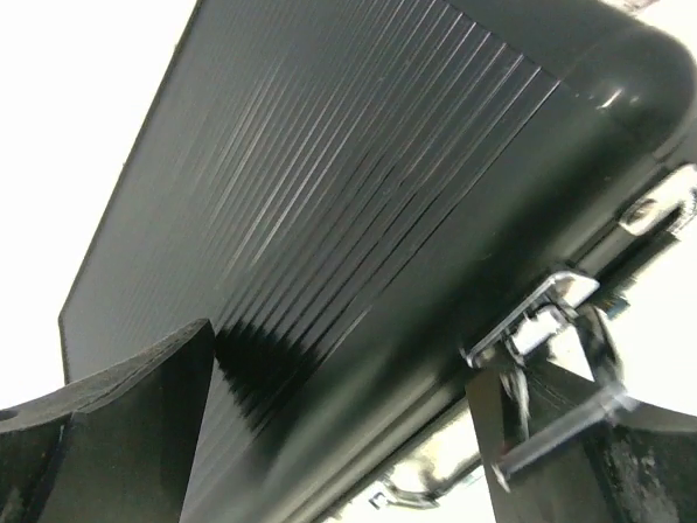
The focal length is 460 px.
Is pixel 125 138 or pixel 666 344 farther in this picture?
pixel 125 138

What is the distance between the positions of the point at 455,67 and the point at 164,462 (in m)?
0.12

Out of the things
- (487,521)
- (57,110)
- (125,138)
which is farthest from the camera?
(57,110)

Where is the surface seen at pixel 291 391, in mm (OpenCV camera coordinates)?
(-16, 37, 129)

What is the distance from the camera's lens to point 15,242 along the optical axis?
1.368 ft

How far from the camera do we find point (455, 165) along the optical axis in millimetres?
103

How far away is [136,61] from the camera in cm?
32.9

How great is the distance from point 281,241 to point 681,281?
0.16 metres

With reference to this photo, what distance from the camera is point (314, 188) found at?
0.444 feet

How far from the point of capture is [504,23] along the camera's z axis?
9.8cm

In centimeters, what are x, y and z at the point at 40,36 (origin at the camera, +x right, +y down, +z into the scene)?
(-23.2, -16.9, 35.0)

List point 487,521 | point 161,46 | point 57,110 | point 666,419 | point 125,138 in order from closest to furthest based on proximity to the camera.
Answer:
point 666,419 → point 487,521 → point 161,46 → point 125,138 → point 57,110

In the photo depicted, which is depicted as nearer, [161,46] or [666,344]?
[666,344]

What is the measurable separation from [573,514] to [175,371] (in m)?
0.09

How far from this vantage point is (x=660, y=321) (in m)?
0.19

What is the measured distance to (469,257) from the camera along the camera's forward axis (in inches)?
3.88

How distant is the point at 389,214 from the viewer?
0.11 metres

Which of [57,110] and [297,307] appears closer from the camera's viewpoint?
[297,307]

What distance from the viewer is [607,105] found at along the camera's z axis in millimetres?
81

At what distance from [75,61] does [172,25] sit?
0.378 feet

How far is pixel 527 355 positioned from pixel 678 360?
0.419ft

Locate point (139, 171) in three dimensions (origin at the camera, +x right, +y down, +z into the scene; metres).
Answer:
(-0.107, -0.047, 0.238)

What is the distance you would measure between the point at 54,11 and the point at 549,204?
0.41 m
